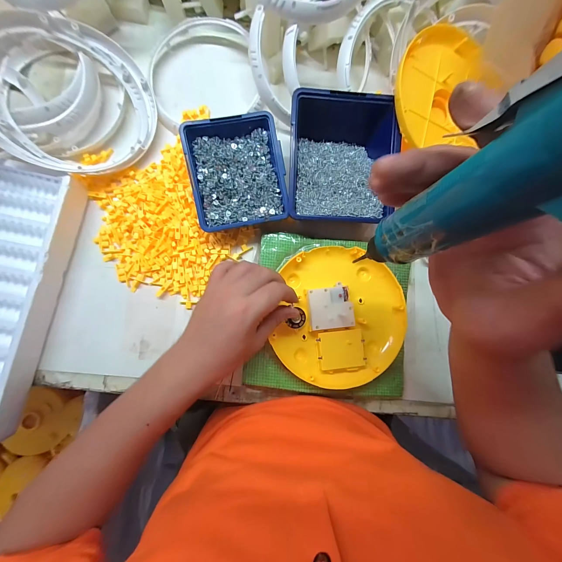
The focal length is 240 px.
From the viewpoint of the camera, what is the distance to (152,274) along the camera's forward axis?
34.3cm

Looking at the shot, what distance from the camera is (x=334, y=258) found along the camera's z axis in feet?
1.126

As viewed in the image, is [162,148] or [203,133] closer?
[203,133]

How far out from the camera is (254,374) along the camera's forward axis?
331 mm

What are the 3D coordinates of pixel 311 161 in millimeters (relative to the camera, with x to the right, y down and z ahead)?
(42, -167, 340)

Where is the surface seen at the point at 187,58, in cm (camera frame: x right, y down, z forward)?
(-14.8, -35.2, 38.6)

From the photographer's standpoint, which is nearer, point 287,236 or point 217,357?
point 217,357

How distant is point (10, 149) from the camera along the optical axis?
11.43 inches

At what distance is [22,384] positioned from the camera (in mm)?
306

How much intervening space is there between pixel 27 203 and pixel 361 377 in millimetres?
499

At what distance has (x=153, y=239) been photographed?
343 mm

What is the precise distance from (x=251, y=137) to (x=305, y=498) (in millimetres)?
405

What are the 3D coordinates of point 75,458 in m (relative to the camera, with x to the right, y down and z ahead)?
(-0.195, 0.169, 0.231)

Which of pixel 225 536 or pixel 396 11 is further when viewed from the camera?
pixel 396 11

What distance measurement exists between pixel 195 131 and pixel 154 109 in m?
0.101

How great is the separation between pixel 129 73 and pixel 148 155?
109 mm

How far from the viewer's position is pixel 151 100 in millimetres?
356

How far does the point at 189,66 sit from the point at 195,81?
0.025m

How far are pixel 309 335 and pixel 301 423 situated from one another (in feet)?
0.346

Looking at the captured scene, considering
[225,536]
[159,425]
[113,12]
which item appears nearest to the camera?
[225,536]

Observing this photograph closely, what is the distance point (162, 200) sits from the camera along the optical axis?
34.3cm

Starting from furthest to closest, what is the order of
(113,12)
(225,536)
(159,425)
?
1. (113,12)
2. (159,425)
3. (225,536)

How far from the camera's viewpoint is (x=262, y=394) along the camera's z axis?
1.133 feet
